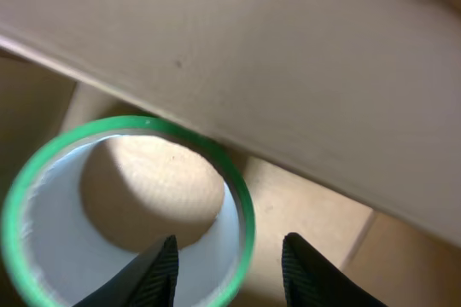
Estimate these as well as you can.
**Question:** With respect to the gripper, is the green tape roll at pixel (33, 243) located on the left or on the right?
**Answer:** left

